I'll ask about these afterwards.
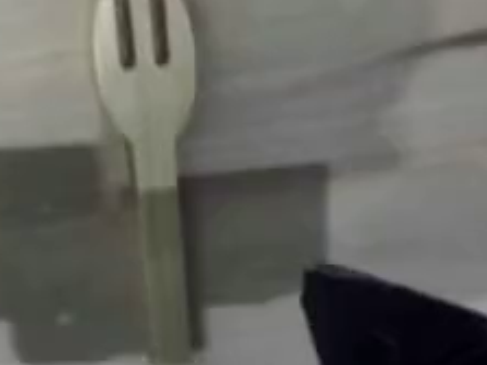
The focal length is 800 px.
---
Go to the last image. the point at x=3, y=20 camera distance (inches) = 7.7
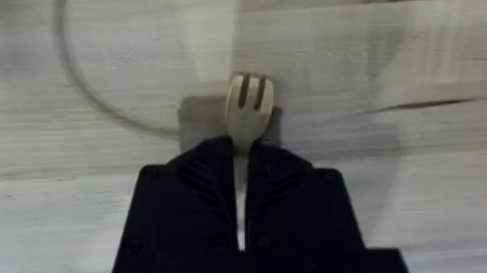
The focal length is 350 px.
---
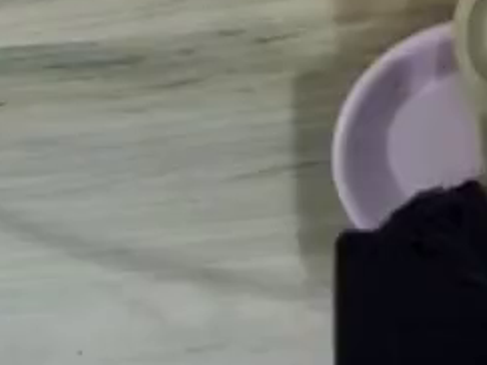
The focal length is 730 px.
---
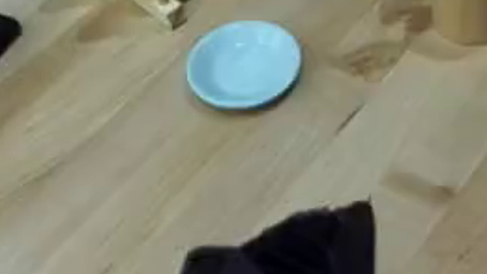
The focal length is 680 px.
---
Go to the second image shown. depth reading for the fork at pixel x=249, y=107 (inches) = 7.9
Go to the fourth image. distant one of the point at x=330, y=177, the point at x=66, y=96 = point at x=66, y=96
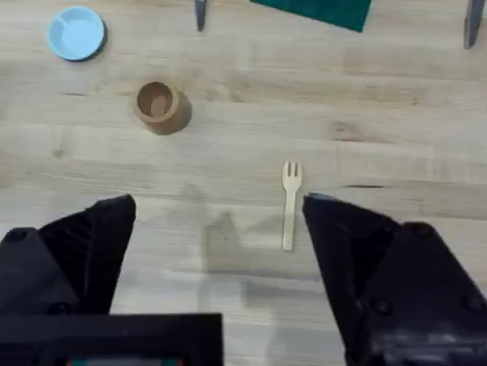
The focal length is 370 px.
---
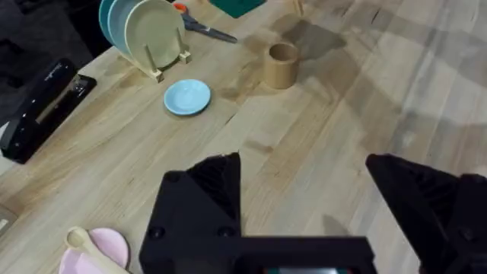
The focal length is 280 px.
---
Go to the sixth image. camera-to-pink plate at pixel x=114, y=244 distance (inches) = 13.4
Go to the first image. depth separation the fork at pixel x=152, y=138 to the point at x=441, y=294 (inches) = 1.6
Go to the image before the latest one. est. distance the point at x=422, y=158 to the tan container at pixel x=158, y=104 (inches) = 13.6
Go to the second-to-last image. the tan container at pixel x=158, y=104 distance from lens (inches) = 18.3
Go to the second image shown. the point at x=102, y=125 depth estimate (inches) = 7.8
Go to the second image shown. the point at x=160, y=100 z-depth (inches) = 7.6
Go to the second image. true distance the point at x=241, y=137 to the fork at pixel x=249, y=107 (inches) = 0.8
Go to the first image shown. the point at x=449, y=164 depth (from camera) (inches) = 9.3
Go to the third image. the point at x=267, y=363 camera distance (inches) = 10.0
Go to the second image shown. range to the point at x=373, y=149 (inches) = 8.5
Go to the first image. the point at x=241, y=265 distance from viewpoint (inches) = 9.2
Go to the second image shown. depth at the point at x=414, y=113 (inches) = 8.1
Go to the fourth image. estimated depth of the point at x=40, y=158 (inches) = 18.9
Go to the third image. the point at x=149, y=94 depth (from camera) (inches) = 8.4
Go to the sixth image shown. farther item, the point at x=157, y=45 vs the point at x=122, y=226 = point at x=157, y=45
